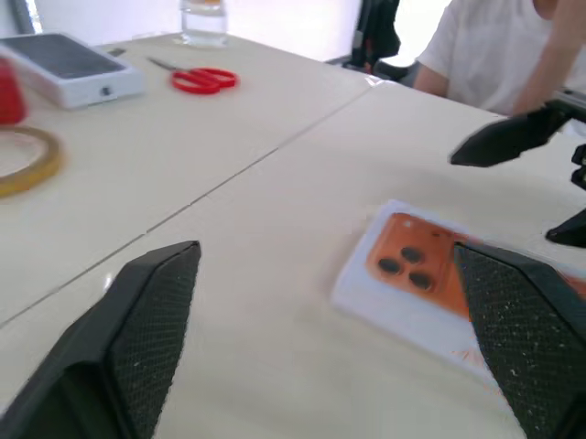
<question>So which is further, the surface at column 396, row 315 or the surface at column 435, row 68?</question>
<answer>The surface at column 435, row 68</answer>
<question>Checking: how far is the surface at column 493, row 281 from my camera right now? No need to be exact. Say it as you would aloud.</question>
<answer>Eight centimetres</answer>
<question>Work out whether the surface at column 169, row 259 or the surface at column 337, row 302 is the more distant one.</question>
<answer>The surface at column 337, row 302</answer>
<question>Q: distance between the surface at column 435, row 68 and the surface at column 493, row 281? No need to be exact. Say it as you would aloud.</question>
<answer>Ninety centimetres</answer>
